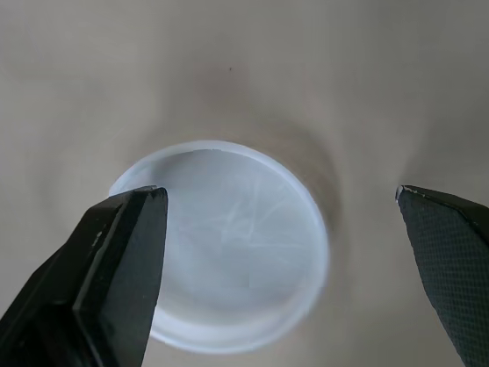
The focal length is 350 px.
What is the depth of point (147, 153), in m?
0.107
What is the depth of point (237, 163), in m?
0.097
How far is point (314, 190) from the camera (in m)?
0.104
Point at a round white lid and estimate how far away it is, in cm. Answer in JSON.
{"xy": [231, 244], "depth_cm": 10.8}
